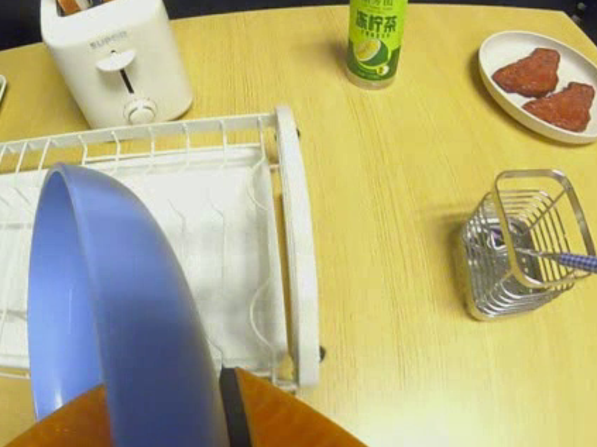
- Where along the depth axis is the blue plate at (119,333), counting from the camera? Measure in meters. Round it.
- 0.09 m
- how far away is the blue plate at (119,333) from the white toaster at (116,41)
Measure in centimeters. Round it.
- 36 cm
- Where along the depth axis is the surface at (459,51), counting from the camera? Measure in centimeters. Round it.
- 55 cm
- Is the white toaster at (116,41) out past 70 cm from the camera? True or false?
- False
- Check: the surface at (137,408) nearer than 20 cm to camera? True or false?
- True
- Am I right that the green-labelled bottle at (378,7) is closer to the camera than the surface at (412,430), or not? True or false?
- False
